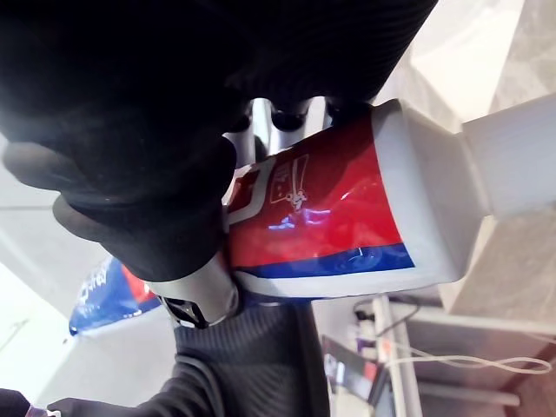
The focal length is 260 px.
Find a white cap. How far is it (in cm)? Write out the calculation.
Location: (512, 156)
Edges: (507, 108), (539, 205)
Size in the image = sqrt((539 - 507)^2 + (205 - 108)^2) = 102 px
Real size: about 2.8 cm
Depth = focal length * real size / size in the image = 260 * 2.8 / 102 = 7.1 cm
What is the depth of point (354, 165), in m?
0.070
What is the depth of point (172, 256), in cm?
7.1
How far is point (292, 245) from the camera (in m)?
0.081
